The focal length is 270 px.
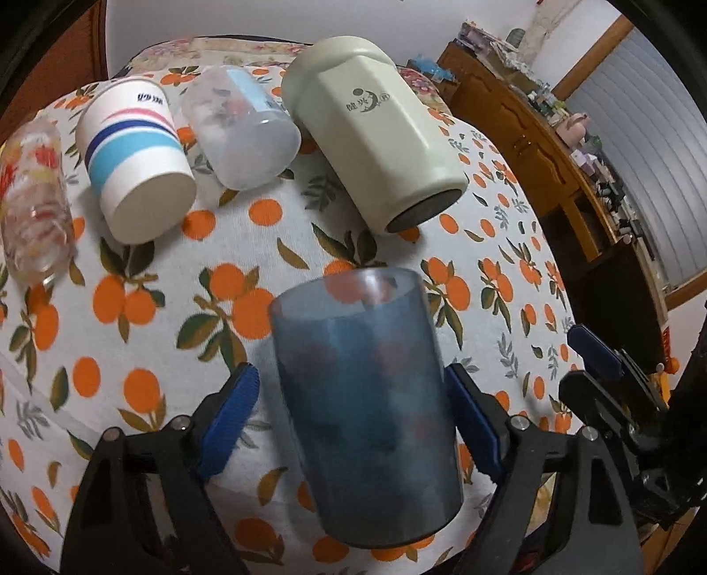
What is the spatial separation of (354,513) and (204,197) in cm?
17.9

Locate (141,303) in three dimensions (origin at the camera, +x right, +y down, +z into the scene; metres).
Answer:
(-0.109, 0.005, 0.110)

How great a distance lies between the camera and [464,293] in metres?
0.193

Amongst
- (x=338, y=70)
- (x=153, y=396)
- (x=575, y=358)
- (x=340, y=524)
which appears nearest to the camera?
(x=340, y=524)

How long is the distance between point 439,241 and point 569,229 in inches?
53.61

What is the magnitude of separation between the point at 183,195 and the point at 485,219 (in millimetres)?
260

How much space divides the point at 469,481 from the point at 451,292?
0.138 meters

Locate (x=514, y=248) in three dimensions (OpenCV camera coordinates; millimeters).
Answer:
(174, -49, 250)

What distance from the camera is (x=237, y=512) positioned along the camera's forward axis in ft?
0.297

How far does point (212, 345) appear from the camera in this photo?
118 millimetres

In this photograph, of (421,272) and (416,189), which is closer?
(416,189)

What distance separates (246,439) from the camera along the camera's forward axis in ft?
0.356

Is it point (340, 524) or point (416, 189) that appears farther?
point (416, 189)

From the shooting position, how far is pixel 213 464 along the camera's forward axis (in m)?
0.065

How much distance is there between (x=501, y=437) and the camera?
0.065 metres

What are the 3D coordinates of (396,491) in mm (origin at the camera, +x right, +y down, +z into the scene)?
(14, 64, 70)

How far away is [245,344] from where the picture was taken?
0.125 m

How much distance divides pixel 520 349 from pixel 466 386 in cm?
14.6

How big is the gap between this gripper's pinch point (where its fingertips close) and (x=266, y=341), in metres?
0.044

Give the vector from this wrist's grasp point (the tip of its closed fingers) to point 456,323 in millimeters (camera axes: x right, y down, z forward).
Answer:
(73, -14, 49)

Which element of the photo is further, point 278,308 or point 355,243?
point 355,243

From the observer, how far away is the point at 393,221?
0.496ft

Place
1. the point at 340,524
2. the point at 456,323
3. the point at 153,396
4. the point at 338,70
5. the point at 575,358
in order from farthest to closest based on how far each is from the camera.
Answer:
the point at 575,358 > the point at 456,323 > the point at 338,70 > the point at 153,396 > the point at 340,524

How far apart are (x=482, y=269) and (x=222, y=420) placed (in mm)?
216

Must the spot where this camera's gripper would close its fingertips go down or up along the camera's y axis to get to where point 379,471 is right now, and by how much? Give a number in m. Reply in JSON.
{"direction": "down", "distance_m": 0.021}

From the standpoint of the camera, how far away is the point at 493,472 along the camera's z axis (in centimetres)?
6.1

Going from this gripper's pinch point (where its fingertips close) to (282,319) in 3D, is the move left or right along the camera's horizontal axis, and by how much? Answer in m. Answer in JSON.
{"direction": "left", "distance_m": 0.024}
